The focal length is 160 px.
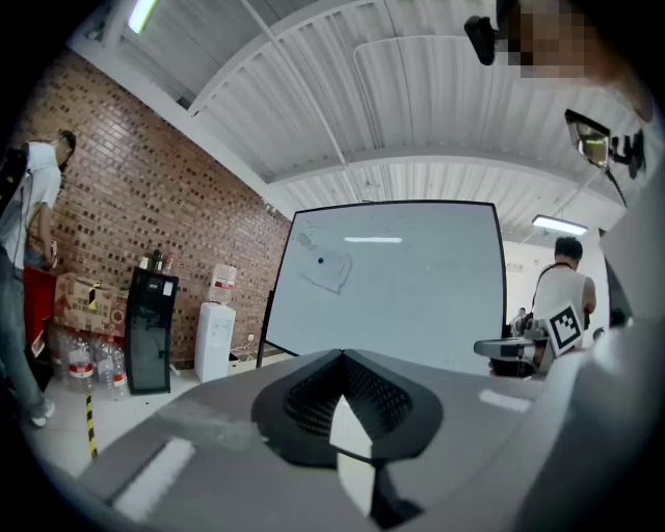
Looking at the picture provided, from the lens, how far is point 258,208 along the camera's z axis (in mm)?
2028

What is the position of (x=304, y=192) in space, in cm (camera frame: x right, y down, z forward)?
(-49.0, -124.5, 241.8)

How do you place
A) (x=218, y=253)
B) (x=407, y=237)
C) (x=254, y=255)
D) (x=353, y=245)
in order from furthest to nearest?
(x=254, y=255) → (x=218, y=253) → (x=353, y=245) → (x=407, y=237)

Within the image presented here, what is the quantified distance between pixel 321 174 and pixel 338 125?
0.607m

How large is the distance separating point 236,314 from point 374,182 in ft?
8.338

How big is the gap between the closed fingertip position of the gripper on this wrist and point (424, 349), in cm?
58.0

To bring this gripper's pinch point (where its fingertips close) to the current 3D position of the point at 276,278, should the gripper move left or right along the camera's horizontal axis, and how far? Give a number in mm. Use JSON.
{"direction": "left", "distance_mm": 360}

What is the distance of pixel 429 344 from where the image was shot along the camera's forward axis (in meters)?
0.507

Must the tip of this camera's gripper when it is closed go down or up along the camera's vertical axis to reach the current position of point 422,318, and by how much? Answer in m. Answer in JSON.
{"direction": "down", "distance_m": 0.143}

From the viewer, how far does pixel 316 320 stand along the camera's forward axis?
0.729 metres

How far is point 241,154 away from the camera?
1.692 metres

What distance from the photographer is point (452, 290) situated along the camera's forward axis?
52.7cm

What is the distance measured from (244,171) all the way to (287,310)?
1.971m

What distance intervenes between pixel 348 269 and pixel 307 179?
1.955 meters

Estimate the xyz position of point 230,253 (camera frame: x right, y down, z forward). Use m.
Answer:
(-1.292, -0.186, 1.727)

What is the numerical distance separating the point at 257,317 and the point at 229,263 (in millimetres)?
918

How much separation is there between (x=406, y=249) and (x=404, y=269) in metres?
0.090

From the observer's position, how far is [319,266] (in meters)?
0.811

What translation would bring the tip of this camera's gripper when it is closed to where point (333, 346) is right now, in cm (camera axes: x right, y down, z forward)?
(-1.5, 29.7, 54.4)

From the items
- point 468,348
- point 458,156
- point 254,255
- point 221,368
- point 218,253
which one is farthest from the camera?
point 254,255

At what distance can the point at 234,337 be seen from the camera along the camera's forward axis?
1774 mm

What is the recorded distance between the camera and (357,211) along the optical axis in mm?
802

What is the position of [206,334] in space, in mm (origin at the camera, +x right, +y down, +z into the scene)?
(-1219, 629, 1179)

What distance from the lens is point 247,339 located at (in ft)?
6.506

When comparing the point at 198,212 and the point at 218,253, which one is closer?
the point at 198,212

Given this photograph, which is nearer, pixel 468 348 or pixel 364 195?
pixel 468 348

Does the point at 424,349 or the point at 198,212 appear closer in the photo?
the point at 424,349
